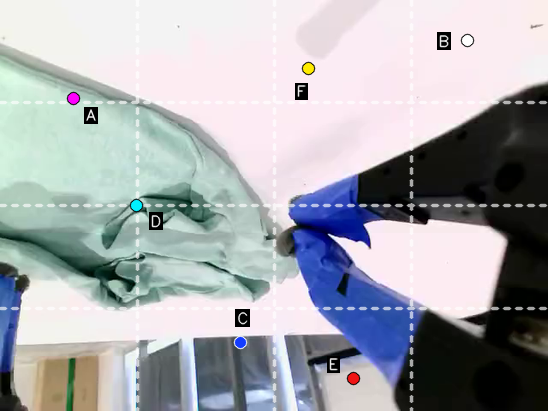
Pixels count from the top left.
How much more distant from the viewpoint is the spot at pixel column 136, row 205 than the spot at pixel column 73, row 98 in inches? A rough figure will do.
Roughly 3 inches.

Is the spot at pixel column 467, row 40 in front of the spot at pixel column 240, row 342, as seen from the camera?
Yes.

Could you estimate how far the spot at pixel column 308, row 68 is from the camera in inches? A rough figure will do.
The depth is 7 inches.

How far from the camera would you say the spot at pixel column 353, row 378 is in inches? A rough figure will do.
Estimated at 60 inches.

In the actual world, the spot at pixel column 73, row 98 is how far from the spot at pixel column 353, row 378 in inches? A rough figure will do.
Just about 66 inches.

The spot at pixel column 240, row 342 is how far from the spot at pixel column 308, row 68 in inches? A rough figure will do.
It's about 73 inches.

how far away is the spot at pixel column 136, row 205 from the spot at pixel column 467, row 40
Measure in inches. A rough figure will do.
approx 9 inches

